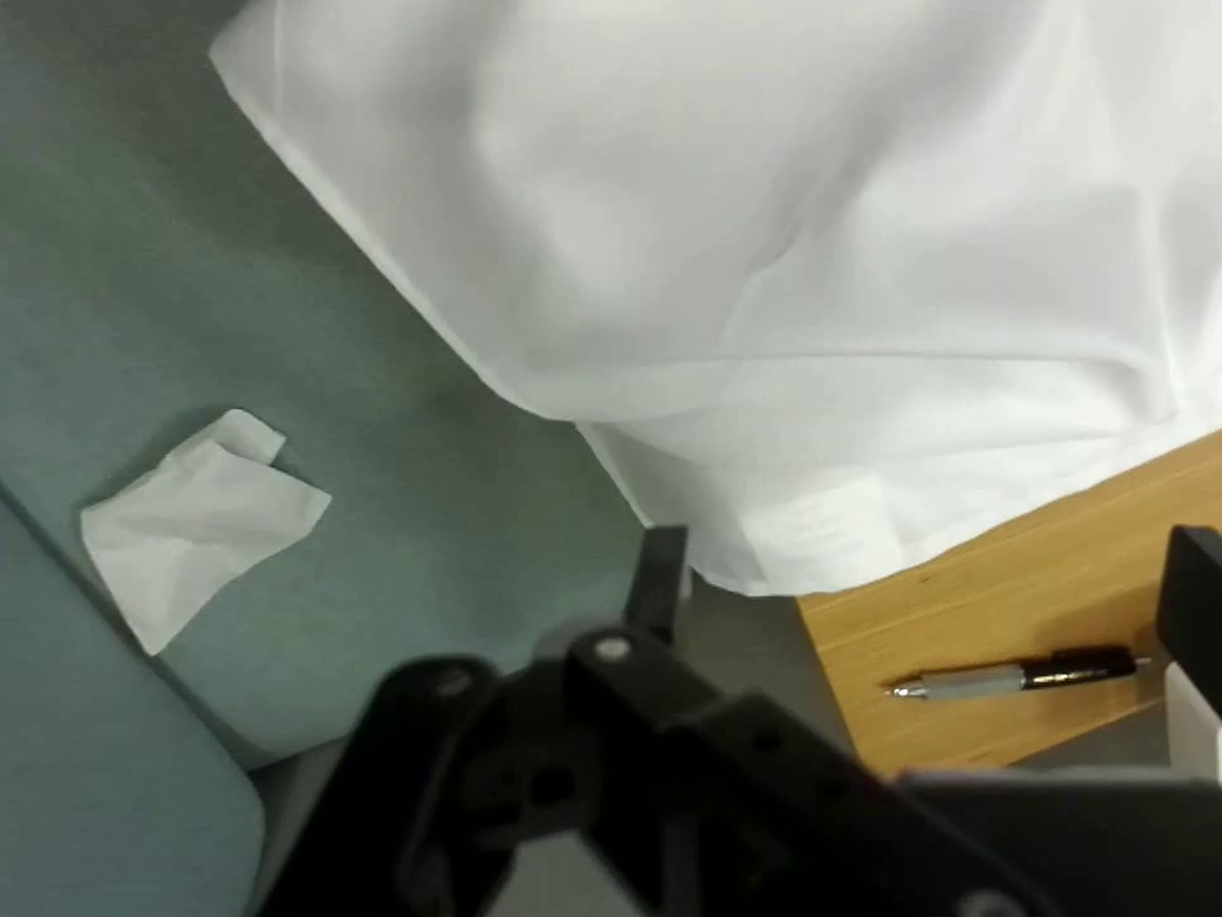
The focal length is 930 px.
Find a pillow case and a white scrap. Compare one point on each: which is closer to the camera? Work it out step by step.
Pillow case: pixel (820, 241), depth ≈ 32.6 cm
White scrap: pixel (194, 522), depth ≈ 60.1 cm
Comparison: 32.6 < 60.1
Closer to the camera: pillow case
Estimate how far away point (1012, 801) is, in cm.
9.3
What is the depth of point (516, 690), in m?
0.116
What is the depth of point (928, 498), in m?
0.410
